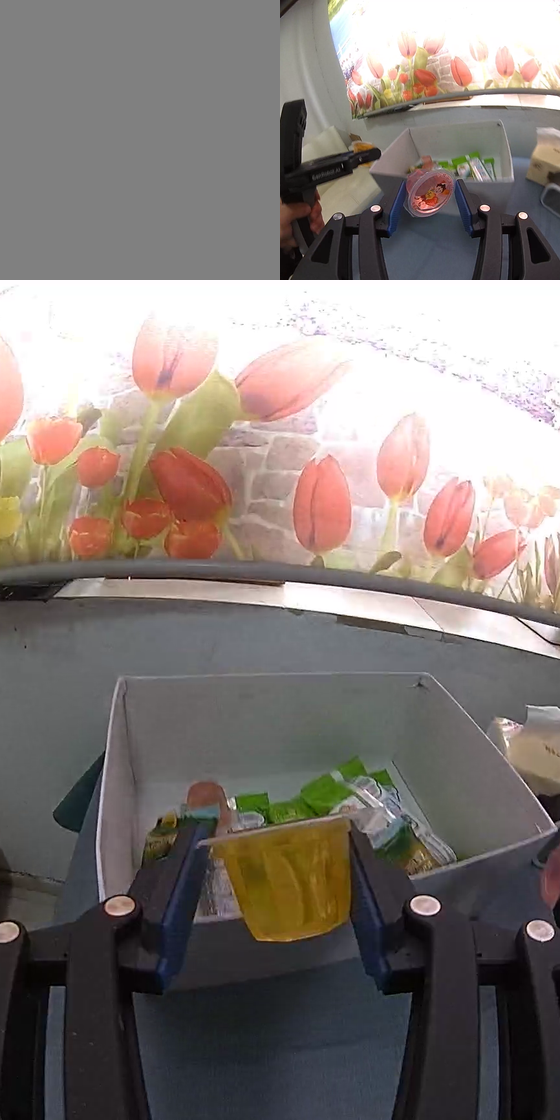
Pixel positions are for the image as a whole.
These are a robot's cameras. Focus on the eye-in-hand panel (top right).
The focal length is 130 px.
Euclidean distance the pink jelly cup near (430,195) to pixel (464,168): 224 mm
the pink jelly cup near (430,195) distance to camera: 109 mm
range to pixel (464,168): 308 mm
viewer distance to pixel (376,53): 465 mm
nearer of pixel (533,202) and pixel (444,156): pixel (533,202)
